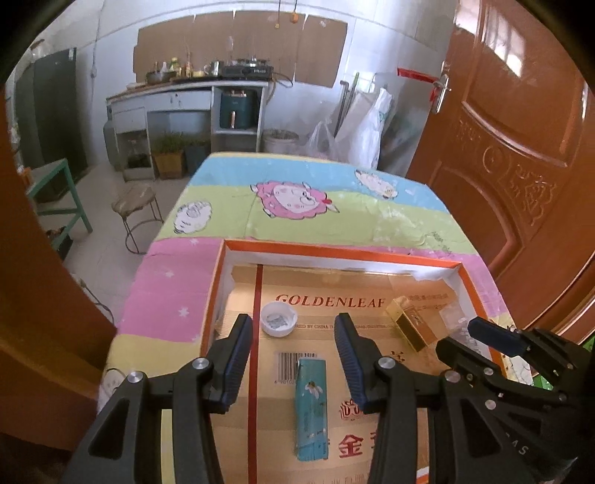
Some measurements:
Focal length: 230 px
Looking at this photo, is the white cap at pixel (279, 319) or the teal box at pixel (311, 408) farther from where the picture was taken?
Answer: white cap
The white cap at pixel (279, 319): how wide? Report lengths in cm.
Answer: 3.1
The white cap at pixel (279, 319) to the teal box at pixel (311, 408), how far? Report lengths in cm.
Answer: 7.7
